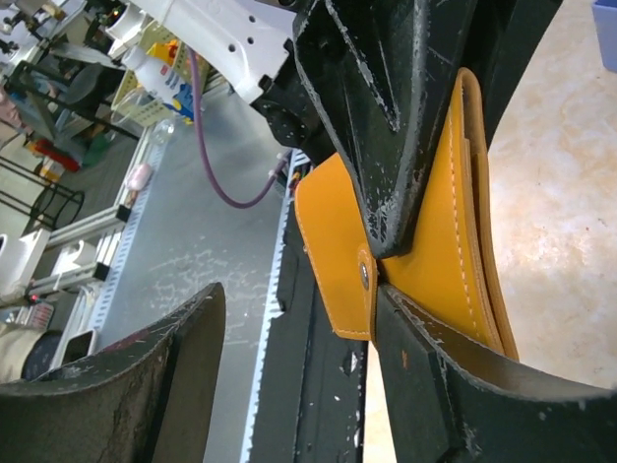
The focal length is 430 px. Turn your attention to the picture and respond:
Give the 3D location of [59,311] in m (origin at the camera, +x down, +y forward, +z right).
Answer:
(0.171, 0.902, -0.530)

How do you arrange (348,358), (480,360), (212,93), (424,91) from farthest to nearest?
(212,93), (348,358), (424,91), (480,360)

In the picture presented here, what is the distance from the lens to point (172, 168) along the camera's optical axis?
0.79m

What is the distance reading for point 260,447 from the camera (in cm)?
40.4

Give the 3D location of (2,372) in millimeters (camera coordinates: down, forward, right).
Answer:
(297, 889, -644)

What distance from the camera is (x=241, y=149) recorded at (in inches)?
26.90

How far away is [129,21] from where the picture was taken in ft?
3.98

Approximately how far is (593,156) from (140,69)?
0.68 m

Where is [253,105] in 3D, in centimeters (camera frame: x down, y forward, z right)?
(-13.3, 45.2, -5.8)

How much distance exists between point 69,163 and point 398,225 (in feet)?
13.55

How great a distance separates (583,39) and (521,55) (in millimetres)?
393

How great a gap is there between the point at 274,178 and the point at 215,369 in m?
0.47

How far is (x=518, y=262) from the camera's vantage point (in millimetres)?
350

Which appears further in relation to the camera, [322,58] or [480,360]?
[322,58]

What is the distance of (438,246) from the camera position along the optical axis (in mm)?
108

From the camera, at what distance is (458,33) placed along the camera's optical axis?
10.2cm

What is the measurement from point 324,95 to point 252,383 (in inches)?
14.80

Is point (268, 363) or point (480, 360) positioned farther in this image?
point (268, 363)

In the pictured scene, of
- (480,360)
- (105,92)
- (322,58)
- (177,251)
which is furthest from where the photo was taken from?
(105,92)

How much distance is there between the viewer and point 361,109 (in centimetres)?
13.1

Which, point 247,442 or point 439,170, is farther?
point 247,442

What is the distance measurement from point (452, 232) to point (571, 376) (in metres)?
0.26

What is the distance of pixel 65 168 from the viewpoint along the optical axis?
3.72 metres
